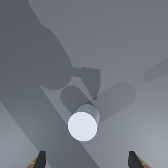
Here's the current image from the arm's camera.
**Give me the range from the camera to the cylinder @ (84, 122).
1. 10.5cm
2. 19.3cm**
2

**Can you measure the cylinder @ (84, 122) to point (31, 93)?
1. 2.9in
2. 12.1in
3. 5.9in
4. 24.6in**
3

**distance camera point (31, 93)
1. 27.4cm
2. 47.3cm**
1

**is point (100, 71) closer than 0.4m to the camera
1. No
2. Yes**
2

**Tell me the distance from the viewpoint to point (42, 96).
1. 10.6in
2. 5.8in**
1

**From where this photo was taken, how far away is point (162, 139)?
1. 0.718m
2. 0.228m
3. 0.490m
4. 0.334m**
2

